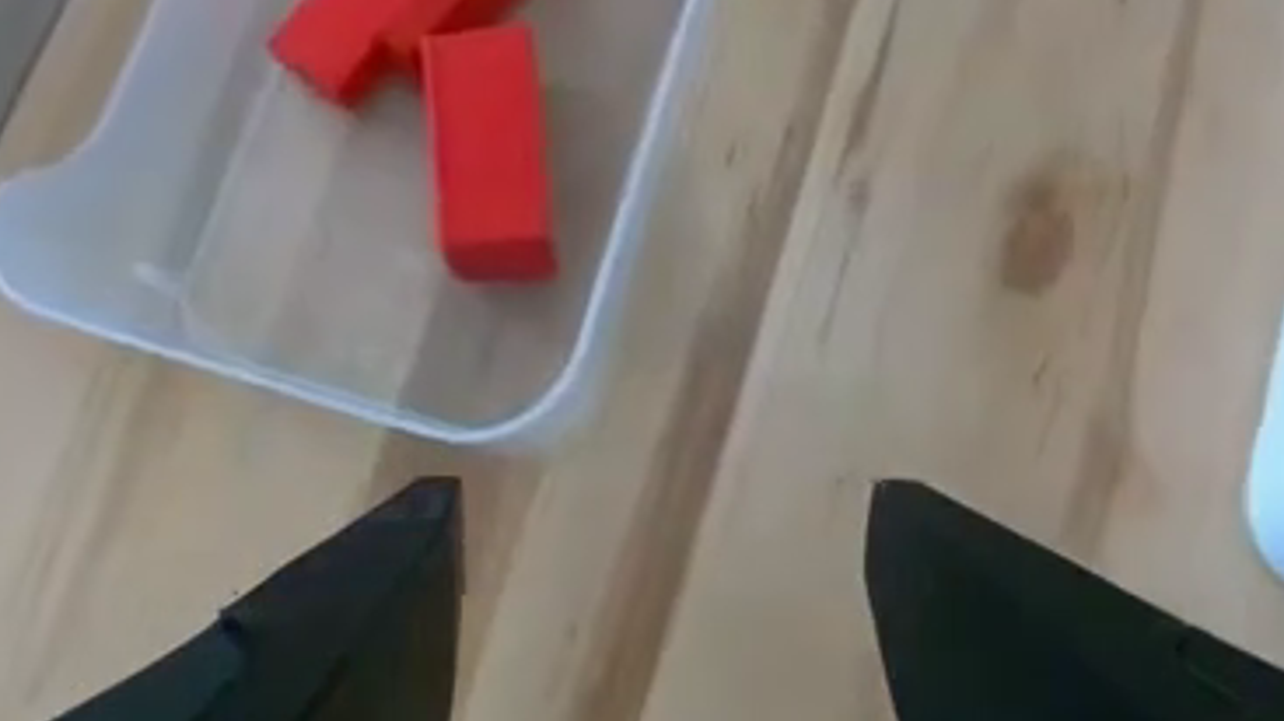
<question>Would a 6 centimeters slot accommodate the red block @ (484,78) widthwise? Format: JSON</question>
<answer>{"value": true}</answer>
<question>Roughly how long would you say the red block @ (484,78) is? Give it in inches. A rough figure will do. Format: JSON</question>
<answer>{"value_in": 3}</answer>
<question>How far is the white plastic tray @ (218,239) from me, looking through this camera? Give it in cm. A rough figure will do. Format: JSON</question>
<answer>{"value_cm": 33}</answer>
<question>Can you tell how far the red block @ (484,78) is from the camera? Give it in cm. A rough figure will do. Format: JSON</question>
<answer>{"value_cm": 30}</answer>
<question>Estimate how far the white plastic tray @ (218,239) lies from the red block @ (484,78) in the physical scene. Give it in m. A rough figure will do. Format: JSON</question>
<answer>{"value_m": 0.10}</answer>
